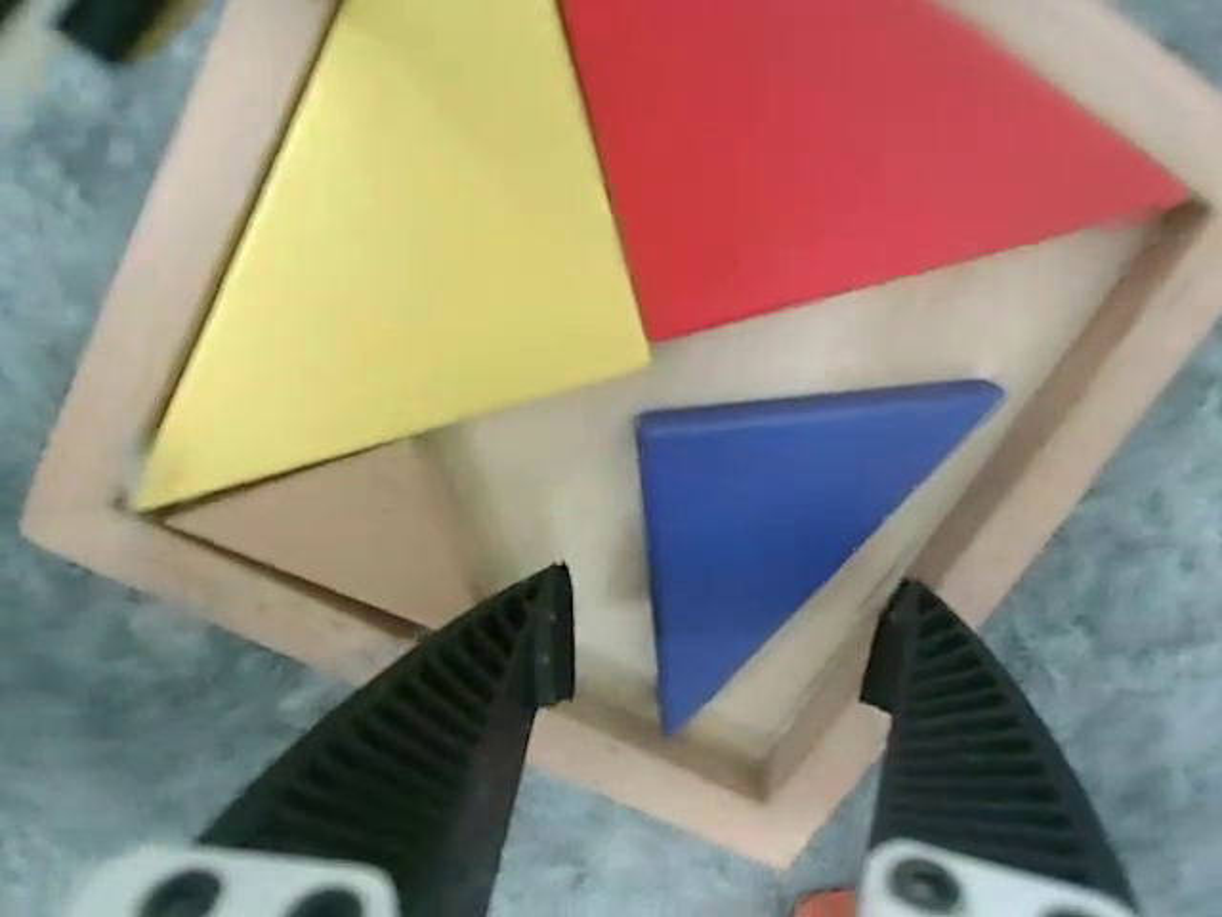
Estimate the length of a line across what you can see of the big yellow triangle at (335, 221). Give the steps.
Real span ≈ 4.1 cm
Opposite edges: (301, 93), (395, 439)
Span in pixels = √((395 − 301)² + (439 − 93)²) = 359 px
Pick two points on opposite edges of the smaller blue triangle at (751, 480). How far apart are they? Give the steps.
Real span ≈ 3.3 cm
Opposite edges: (678, 409), (840, 566)
Span in pixels = √((840 − 678)² + (566 − 409)²) = 226 px
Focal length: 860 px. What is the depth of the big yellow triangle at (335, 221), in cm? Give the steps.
Distance = focal length × real span ÷ span in pixels = 860 × 4.1 ÷ 359 = 9.8 cm
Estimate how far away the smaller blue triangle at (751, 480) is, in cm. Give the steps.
Distance = focal length × real span ÷ span in pixels = 860 × 3.3 ÷ 226 = 12.6 cm
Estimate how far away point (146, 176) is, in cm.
10.6
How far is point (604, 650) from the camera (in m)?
0.131
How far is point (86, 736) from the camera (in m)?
0.131
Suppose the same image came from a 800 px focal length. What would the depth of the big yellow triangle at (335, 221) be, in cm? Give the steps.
Distance = focal length × real span ÷ span in pixels = 800 × 4.1 ÷ 359 = 9.1 cm
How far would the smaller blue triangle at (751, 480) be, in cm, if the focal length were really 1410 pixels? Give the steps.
Distance = focal length × real span ÷ span in pixels = 1410 × 3.3 ÷ 226 = 20.6 cm
